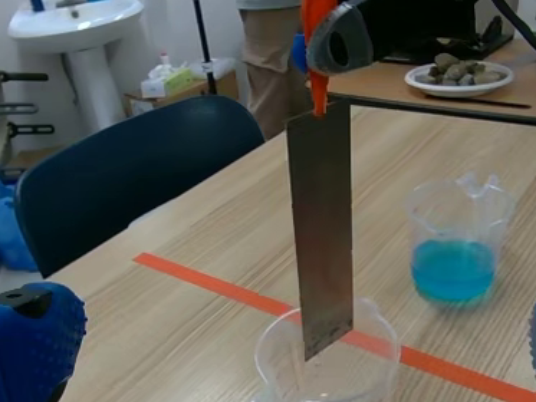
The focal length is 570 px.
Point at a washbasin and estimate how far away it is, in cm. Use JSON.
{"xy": [59, 29], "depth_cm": 231.8}
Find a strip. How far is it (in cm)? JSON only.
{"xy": [420, 359], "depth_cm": 46.7}
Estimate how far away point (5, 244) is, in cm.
201.1
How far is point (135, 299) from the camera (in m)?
0.587
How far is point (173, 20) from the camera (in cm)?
243.5
